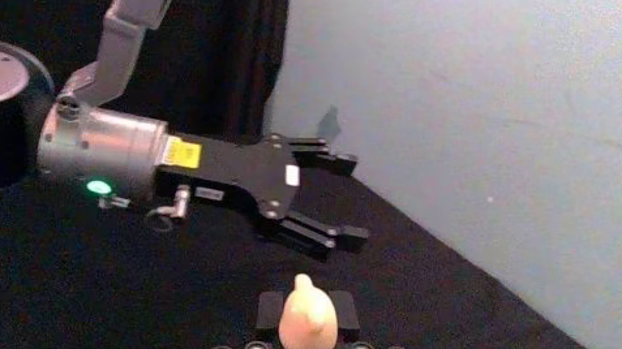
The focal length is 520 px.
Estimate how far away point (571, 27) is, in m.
0.474
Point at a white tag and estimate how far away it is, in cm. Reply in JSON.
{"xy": [291, 173], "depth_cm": 36.6}
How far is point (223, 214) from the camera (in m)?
0.583
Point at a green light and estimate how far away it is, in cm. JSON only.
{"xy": [97, 186], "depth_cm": 34.4}
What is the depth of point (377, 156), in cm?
73.5
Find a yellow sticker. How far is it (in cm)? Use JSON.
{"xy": [181, 154], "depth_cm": 35.5}
